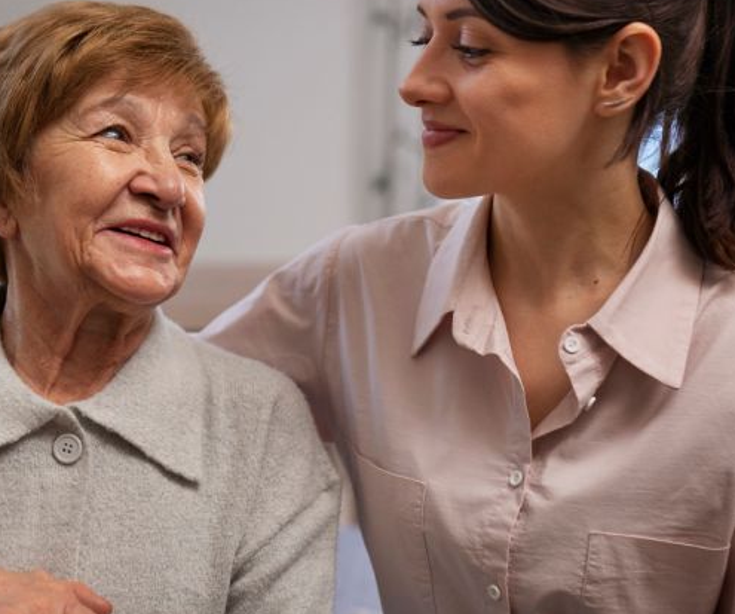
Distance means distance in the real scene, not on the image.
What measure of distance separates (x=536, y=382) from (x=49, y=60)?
23.8 inches

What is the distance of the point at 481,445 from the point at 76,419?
427 mm

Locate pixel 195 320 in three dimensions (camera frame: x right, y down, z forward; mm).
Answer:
(-495, 38, 3890)

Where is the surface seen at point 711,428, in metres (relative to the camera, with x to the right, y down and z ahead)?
(0.34, 0.12, 1.35)

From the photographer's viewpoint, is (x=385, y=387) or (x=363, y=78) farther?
(x=363, y=78)

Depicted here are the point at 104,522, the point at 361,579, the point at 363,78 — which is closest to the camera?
the point at 104,522

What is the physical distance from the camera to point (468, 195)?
1.43 m

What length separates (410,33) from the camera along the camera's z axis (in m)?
3.99

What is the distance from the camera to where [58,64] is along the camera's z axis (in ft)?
4.38

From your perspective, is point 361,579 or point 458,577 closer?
point 458,577

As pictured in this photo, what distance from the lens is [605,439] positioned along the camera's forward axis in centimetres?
141

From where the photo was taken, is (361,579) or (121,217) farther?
(361,579)

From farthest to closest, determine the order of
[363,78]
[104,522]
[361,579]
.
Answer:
[363,78]
[361,579]
[104,522]

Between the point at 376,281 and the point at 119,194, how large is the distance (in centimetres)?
35

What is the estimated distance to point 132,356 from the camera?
1436 mm

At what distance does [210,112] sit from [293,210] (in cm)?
264

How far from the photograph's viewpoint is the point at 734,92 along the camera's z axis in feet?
4.82

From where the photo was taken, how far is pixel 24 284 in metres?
1.43

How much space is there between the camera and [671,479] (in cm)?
137

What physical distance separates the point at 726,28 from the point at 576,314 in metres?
0.34

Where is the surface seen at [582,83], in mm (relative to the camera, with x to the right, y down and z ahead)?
(215, -222, 1370)

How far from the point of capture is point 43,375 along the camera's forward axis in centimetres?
142

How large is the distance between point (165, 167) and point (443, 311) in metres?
0.34
